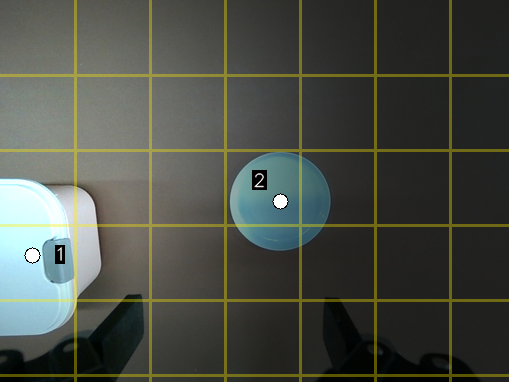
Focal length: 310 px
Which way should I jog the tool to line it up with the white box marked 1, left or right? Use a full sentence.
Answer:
To line up with the white box marked 1, the gripper must shift left.
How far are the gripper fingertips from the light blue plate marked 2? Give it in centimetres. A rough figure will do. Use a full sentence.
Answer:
The distance from the fingertips to the light blue plate marked 2 is 42 centimeters.
